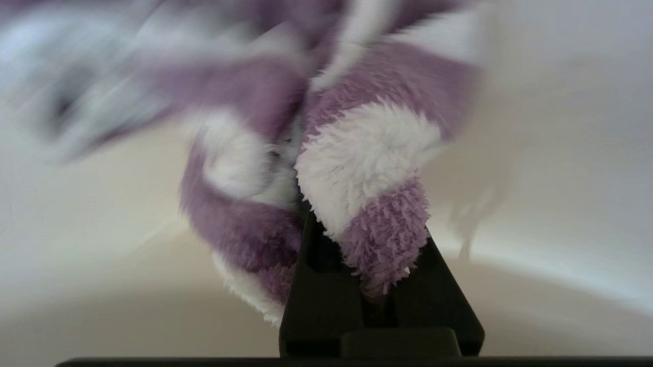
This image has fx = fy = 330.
If I'm looking through this camera, how far away is the point at (122,215)? Answer: 8.9in.
Find the distance between the point at (68,192) and the camera. Answer: 8.8in.
Tell me the distance between the point at (68,192) and the point at (122,215). Answer: 1.5in.
